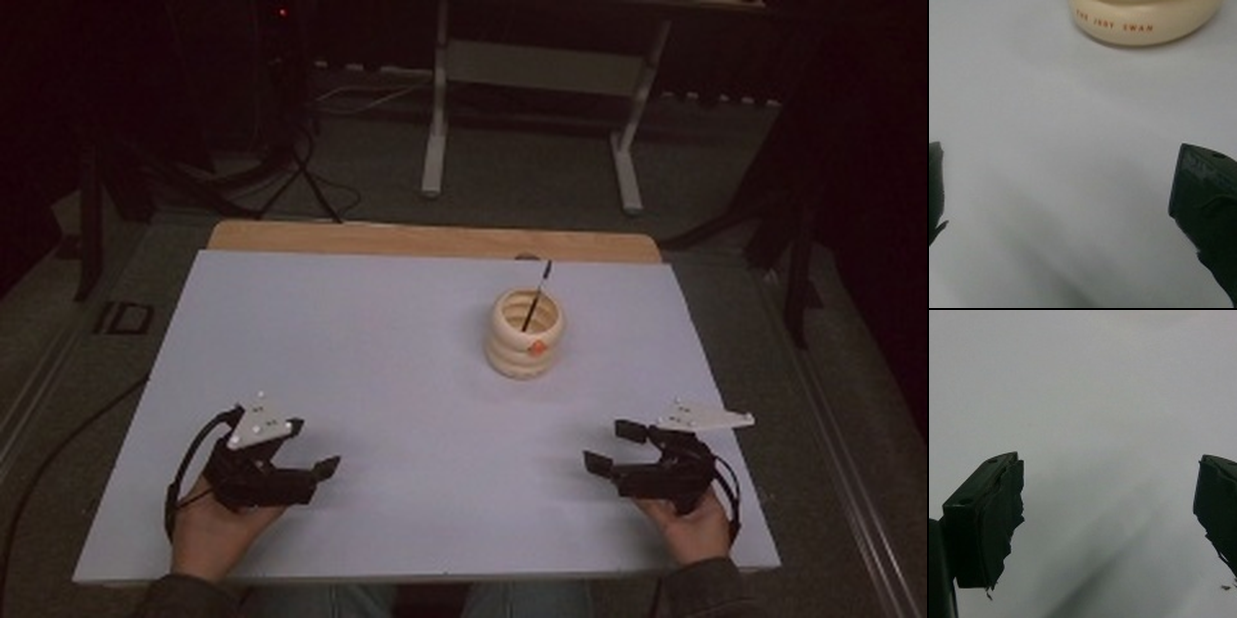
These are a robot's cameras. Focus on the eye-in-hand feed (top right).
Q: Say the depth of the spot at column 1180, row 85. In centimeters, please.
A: 21.0 cm
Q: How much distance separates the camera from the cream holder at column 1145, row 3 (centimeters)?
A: 20.5 cm
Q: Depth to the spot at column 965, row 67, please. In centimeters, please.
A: 23.9 cm
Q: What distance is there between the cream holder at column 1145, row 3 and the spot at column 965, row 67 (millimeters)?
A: 130 mm
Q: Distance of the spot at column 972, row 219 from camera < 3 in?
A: no
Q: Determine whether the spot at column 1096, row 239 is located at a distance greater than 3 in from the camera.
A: yes
